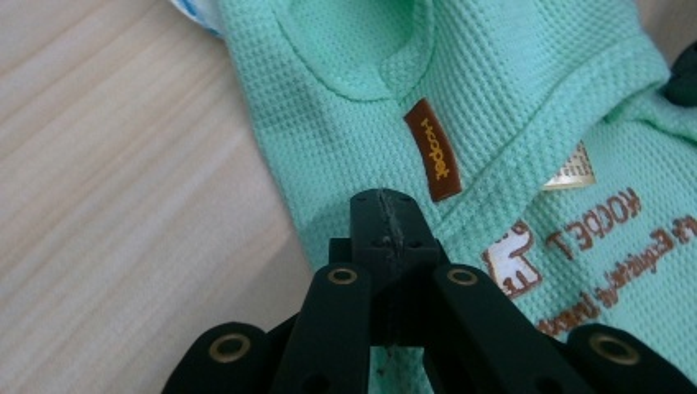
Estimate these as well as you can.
I want to know how far the brown label seen at [433, 150] is from the camera. Round it.
4 inches
If I'm looking through this camera, how far away is the spot at pixel [41, 64]? Round it.
5 inches
Depth reading at the spot at pixel [597, 317]? Round it.
4 inches
